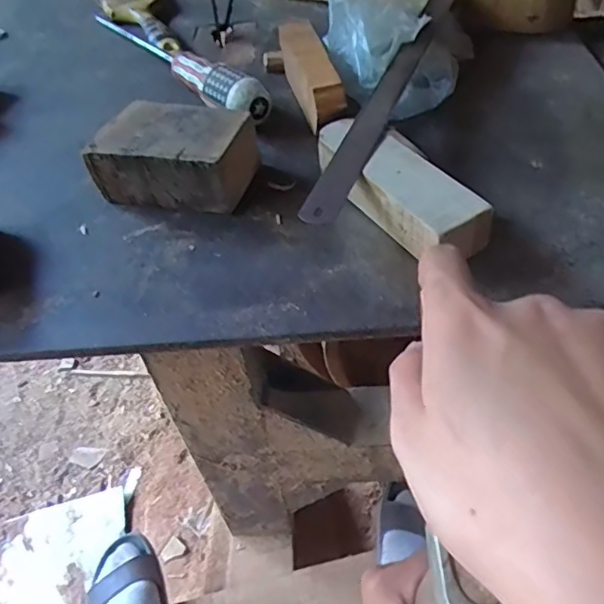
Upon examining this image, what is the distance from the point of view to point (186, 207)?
364 mm

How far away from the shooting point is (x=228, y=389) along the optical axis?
0.603 m

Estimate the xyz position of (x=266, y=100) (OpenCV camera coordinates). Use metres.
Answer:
(-0.026, -0.147, 0.418)

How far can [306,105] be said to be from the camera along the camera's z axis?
415mm

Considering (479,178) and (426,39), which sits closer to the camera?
(479,178)

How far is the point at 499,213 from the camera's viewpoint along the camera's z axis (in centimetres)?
33.2

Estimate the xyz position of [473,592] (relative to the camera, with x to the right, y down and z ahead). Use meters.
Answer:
(0.058, 0.099, 0.195)

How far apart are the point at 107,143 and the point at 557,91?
12.76 inches

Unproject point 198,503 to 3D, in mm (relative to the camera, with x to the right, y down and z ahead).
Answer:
(-201, 390, 1110)

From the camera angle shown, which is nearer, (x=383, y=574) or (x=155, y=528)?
(x=383, y=574)

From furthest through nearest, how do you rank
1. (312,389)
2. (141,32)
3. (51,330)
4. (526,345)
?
1. (312,389)
2. (141,32)
3. (51,330)
4. (526,345)

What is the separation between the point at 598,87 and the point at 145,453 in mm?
1097

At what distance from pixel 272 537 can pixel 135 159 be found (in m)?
0.717

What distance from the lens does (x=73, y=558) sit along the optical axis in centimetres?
112.8

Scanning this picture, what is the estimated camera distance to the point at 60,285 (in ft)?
1.080

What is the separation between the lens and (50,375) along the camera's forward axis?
1.477 metres

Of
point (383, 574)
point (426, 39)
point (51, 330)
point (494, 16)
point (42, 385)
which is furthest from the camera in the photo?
point (42, 385)

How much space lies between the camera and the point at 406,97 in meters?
0.411

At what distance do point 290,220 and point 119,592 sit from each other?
668 millimetres

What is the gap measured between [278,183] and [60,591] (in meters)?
1.071

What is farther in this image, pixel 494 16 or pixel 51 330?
pixel 494 16

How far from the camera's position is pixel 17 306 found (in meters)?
0.328

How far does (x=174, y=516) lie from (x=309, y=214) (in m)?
0.963
